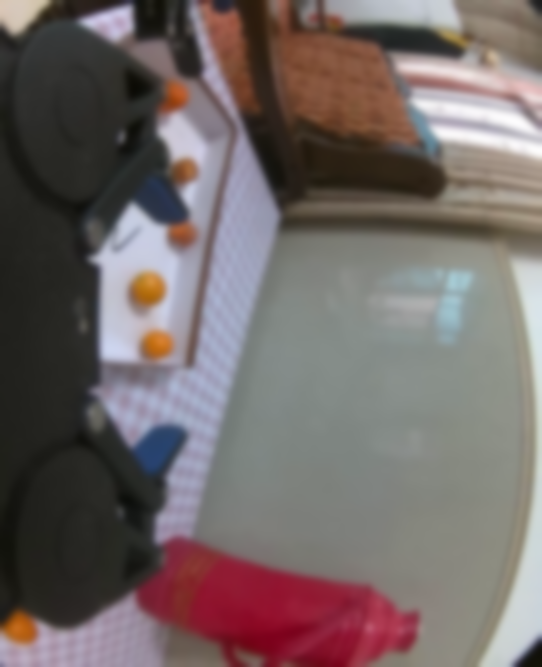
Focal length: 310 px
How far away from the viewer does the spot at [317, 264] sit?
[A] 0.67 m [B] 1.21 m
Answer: [A]
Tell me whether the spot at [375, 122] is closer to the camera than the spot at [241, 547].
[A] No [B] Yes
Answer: [A]
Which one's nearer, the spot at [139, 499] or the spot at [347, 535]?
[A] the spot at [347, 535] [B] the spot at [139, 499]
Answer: [B]
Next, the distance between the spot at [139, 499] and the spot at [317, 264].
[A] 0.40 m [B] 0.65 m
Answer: [B]
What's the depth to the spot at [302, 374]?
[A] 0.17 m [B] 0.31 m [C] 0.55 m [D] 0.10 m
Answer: [C]
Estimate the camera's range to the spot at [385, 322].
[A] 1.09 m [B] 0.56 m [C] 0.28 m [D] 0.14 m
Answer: [B]
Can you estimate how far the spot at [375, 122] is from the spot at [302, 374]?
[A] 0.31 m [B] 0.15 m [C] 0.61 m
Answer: [C]
